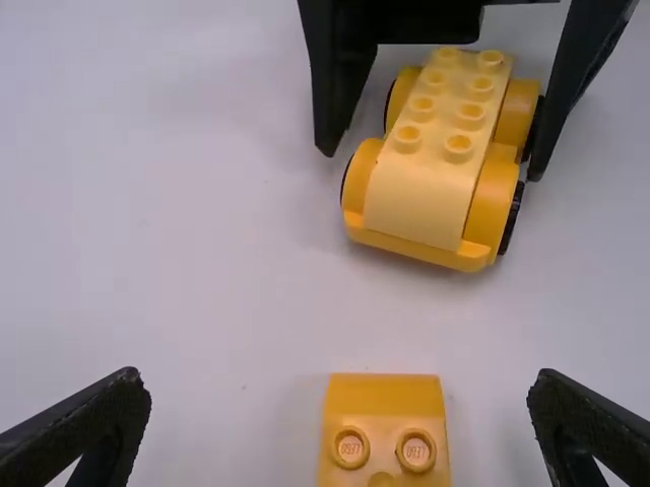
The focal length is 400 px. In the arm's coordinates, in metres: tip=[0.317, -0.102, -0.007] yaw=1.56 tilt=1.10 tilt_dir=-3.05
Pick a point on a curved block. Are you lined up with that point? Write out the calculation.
Curved block: at (386, 431)
Going straight down, the gripper lands at: (344, 403)
Offset right in the picture ≈ 0.011 m
Offset up in the picture ≈ -0.008 m
Picture right, in the arm's axes = (cos(yaw), sin(yaw)) = (cos(1.56), sin(1.56)) = (0.011, 1.000)
Picture up, in the arm's axes = (-sin(yaw), cos(yaw)) = (-1.000, 0.011)
Move = offset right · picture right + offset up · picture up = 0.011 · (0.011, 1.000) + (-0.008) · (-1.000, 0.011) = (0.008, 0.011) m
Target = tip + move = (0.317, -0.102) + (0.008, 0.011) = (0.325, -0.091) m
Distance to move = √(0.008² + 0.011²) = 0.014 m
Lined up (within 0.02 m)? 0.014 < 0.02, so yes
